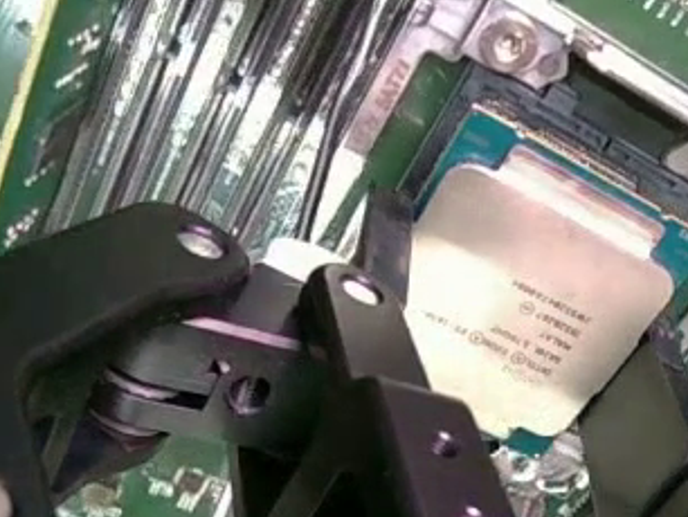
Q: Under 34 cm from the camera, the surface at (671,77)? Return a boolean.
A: true
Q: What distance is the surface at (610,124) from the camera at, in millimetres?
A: Approximately 146 mm.
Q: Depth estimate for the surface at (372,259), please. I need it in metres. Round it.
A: Maybe 0.13 m.
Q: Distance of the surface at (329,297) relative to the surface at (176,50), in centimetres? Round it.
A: Just about 6 cm.
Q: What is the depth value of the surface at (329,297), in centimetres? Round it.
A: The surface at (329,297) sits about 11 cm away.
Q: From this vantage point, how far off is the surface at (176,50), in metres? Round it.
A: Roughly 0.15 m.
